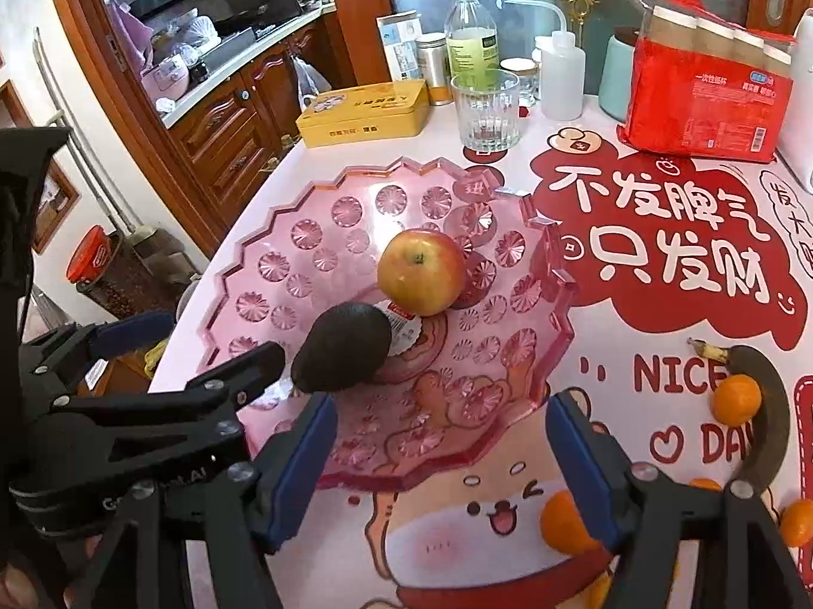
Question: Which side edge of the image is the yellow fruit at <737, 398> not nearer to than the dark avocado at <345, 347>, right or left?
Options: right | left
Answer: left

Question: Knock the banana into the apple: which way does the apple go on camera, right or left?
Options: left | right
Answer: left

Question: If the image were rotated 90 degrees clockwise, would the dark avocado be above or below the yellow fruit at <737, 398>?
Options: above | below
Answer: above

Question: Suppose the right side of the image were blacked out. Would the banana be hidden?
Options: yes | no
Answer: yes

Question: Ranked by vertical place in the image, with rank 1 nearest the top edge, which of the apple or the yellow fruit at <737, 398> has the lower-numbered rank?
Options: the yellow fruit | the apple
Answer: the apple

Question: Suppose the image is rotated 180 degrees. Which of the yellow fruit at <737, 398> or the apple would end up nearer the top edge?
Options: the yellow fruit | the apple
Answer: the yellow fruit

